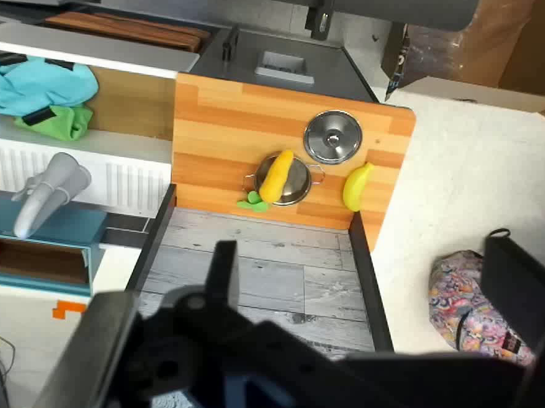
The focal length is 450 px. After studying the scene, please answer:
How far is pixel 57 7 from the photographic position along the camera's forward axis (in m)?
1.030

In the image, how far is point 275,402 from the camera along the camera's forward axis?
83mm

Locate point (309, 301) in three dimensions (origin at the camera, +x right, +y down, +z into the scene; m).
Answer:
(0.054, 0.143, 0.655)

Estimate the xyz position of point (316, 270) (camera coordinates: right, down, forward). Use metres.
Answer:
(0.071, 0.107, 0.717)

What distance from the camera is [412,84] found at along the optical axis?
0.940m

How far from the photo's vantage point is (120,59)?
2.355 ft

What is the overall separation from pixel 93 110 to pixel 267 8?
0.570m

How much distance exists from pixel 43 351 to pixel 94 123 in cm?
126.1

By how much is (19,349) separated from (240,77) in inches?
61.08

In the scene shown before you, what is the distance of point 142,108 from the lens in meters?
0.843

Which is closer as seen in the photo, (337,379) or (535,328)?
(337,379)

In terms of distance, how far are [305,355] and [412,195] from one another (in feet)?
4.627

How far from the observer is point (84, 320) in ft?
0.345

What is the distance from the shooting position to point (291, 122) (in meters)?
0.732

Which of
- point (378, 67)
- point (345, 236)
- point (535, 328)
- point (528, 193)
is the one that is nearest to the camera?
point (535, 328)

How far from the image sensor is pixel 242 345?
0.295 ft

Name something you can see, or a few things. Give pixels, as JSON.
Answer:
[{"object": "faucet", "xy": [54, 186]}]
